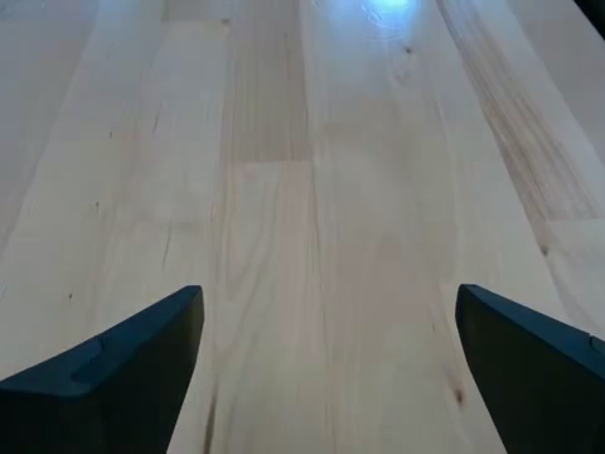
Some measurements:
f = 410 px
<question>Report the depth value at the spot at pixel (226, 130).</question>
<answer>21.6 centimetres</answer>
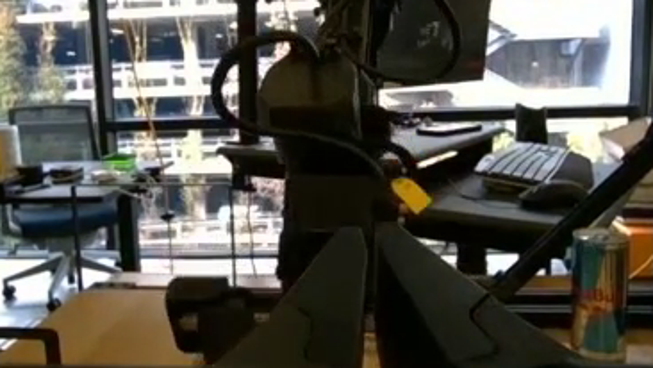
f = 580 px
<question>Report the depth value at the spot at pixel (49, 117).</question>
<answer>314.4 centimetres</answer>
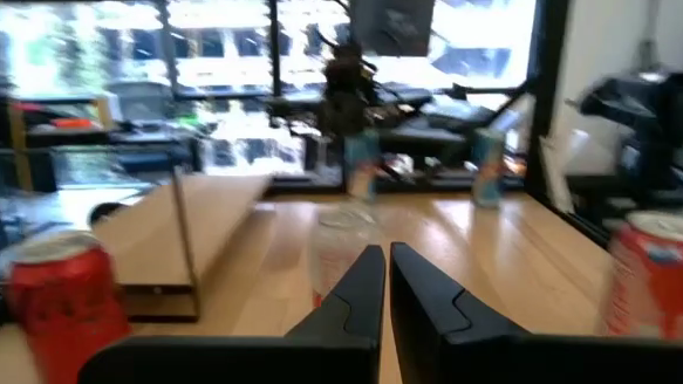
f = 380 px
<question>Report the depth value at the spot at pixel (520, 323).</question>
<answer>37.5 centimetres</answer>
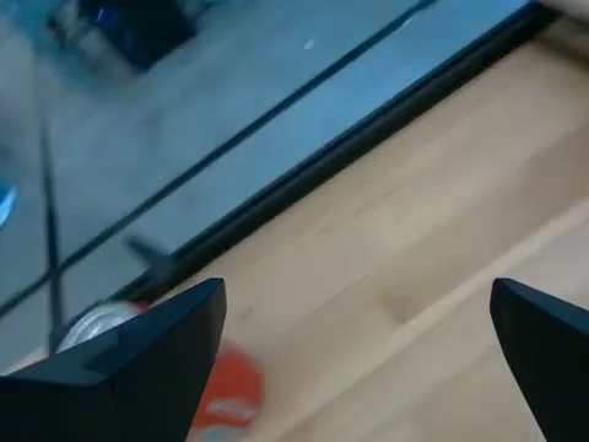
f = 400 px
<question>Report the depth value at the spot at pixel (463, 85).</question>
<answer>35.1 centimetres</answer>
